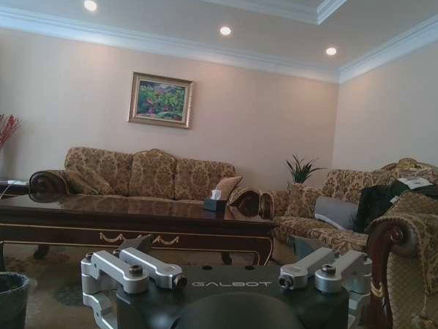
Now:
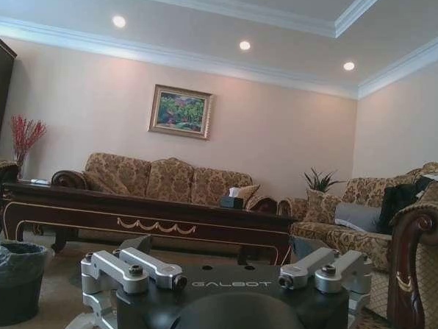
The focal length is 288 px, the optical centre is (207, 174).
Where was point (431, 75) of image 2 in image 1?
[410, 64]
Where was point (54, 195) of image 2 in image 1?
[32, 214]
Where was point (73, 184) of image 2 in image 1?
[53, 184]
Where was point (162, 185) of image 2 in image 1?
[144, 179]
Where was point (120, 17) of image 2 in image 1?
[91, 0]
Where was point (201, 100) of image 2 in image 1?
[182, 88]
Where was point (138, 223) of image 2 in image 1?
[121, 236]
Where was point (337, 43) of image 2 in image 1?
[319, 29]
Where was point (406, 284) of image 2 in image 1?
[378, 290]
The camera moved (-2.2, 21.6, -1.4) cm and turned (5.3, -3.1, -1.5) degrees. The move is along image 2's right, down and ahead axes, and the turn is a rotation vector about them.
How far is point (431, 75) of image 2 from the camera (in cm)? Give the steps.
Same point in image 1: (410, 64)
Lens distortion: small
With the camera's turn undone = (410, 64) rotated by (-5.3, 3.1, 1.5) degrees = (430, 95)
Shift in y = 95 - 75 = 20 px
Pixels from centre = 95 - 174 = -79 px
Depth = (focal length * move down - pixels from centre * move ahead) / shift = (288 * 21.6 - (-79) * (-1.4)) / 20 = (6220.8 - 110.6) / 20 = 6110.2 / 20 = 305.5 cm
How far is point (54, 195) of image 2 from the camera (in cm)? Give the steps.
Same point in image 1: (32, 214)
Lens distortion: small
With the camera's turn undone = (32, 214) rotated by (-5.3, 3.1, 1.5) degrees = (49, 236)
Shift in y = 236 - 195 = 41 px
Pixels from centre = 236 - 174 = 62 px
Depth = (focal length * move down - pixels from centre * move ahead) / shift = (288 * 21.6 - 62 * (-1.4)) / 41 = (6220.8 - (-86.8)) / 41 = 6307.6 / 41 = 153.8 cm
